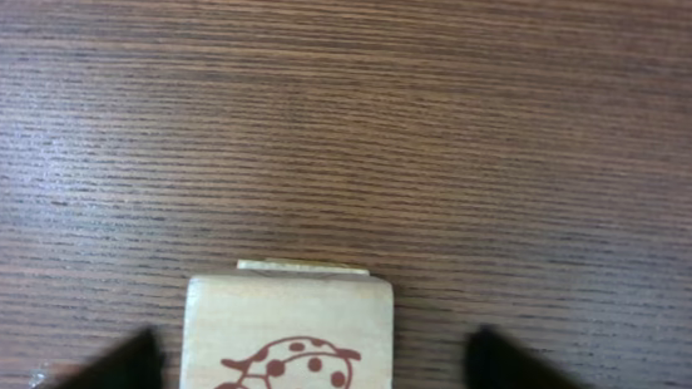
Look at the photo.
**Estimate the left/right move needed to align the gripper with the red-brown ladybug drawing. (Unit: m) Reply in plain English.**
Best guess: 0.003 metres to the left.

